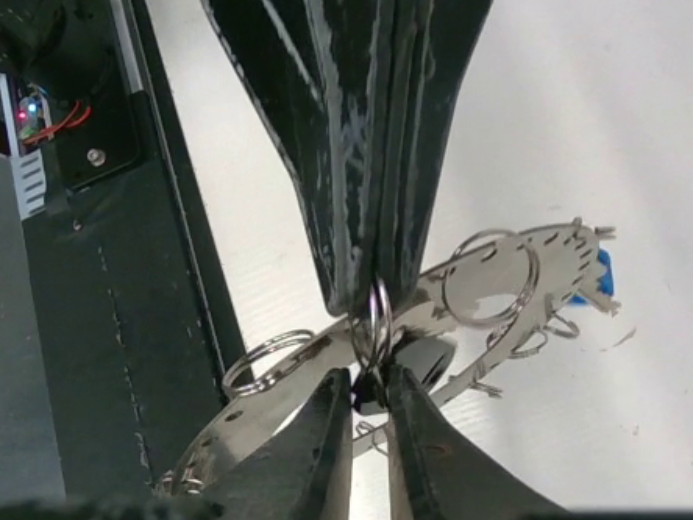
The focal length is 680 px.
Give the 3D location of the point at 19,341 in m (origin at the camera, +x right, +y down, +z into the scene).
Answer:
(-0.249, 0.062, 0.520)

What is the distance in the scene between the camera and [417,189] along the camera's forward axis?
0.375 ft

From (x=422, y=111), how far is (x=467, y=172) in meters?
0.360

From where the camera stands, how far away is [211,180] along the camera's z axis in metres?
0.515

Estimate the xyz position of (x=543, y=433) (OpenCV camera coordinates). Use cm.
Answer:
(11.9, 10.5, 39.6)

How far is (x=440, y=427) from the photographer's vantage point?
105 mm

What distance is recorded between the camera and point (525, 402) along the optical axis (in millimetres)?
405

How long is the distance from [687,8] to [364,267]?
0.438 meters

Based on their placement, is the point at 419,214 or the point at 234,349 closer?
the point at 419,214

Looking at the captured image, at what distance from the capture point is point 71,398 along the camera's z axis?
1.613 feet

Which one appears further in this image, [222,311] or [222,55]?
[222,55]

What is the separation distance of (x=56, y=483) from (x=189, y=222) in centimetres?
20.9

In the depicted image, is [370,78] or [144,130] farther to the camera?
[144,130]

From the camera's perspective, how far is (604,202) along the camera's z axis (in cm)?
42.8

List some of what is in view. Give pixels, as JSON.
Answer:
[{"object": "blue key", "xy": [603, 272]}, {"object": "keyring", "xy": [244, 419]}]

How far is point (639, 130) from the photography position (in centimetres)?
43.7

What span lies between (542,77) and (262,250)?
0.750 feet

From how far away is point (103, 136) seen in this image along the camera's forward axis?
21.51 inches
